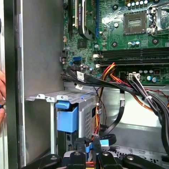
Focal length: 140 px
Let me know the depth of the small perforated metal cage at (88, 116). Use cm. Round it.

22

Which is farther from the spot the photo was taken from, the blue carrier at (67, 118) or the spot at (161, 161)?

spot at (161, 161)

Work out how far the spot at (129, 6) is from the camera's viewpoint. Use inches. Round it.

11

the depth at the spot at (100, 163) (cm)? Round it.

10

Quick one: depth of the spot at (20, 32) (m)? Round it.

0.18

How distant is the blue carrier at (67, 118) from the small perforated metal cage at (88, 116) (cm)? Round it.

5

